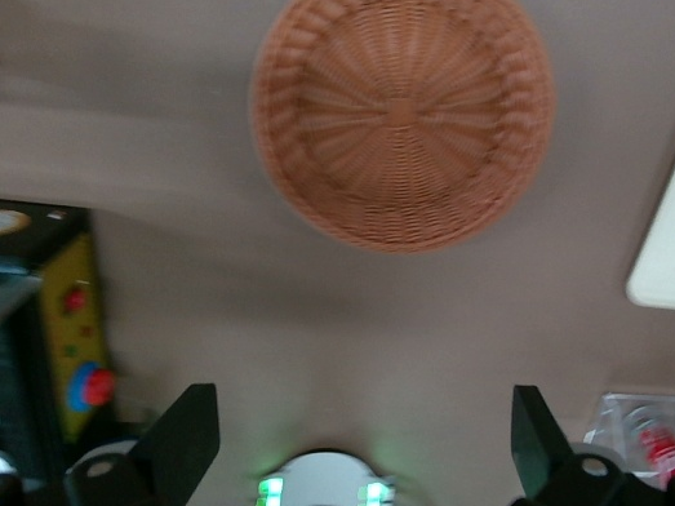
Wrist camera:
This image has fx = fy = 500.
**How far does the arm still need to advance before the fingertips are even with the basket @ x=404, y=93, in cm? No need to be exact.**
38 centimetres in the pointing direction.

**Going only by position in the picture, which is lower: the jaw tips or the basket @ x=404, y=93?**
In the picture, the jaw tips appear lower than the basket @ x=404, y=93.

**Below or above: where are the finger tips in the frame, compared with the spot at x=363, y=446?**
The finger tips appear above the spot at x=363, y=446 in the frame.

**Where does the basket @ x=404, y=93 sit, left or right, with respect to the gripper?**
right

